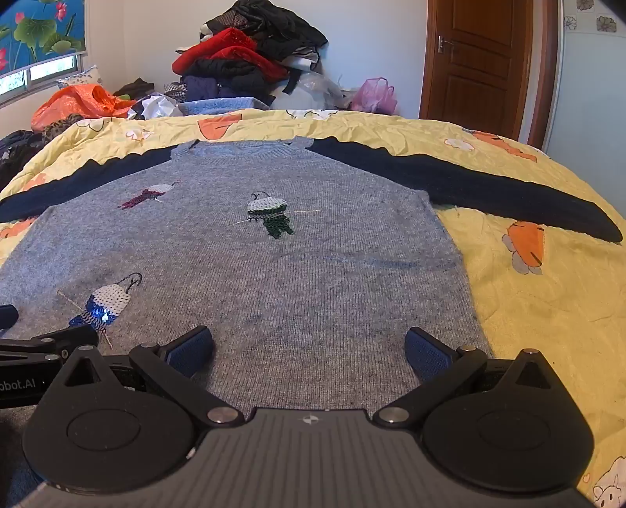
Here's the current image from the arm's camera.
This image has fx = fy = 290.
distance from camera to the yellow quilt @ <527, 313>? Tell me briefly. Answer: The yellow quilt @ <527, 313> sits about 6.0in away.
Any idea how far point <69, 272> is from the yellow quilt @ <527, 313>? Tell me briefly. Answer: 13.5in or so.
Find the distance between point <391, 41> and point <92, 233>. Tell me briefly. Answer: Best guess: 90.3in.
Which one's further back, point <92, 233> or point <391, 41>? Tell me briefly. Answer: Point <391, 41> lies farther out.
